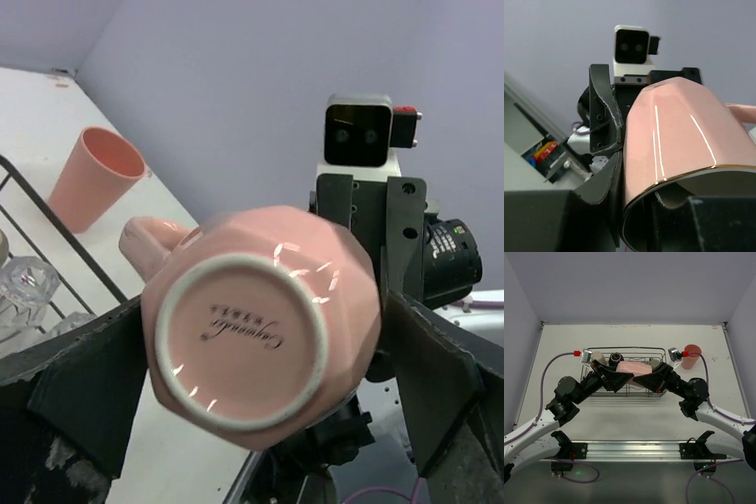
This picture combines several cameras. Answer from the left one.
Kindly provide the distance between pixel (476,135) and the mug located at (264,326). 65.8cm
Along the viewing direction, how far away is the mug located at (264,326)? 12.0cm
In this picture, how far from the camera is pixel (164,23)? 77.3cm
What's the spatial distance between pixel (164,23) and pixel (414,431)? 84.0cm
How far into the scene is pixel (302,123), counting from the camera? 72.8cm
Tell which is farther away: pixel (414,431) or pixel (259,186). pixel (259,186)
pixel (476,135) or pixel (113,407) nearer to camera pixel (113,407)
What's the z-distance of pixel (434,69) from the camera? 62.8cm
